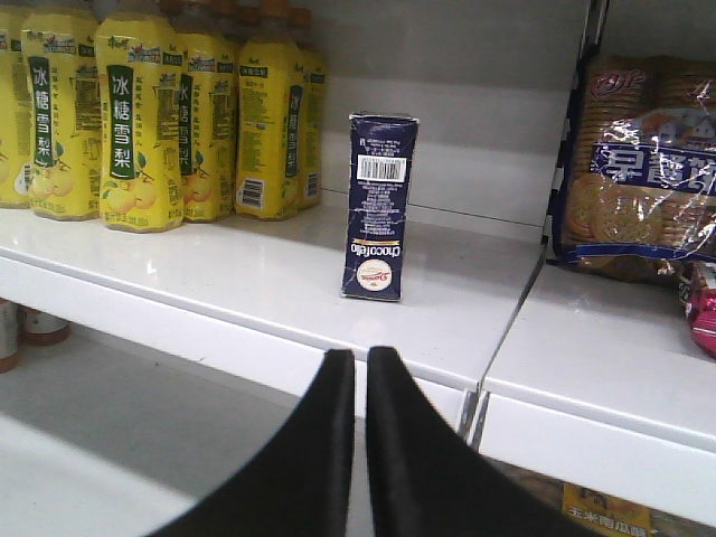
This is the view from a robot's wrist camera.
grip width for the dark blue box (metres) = 0.036
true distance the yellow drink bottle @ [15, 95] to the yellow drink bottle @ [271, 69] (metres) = 0.229
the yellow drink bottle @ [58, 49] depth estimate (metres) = 0.456
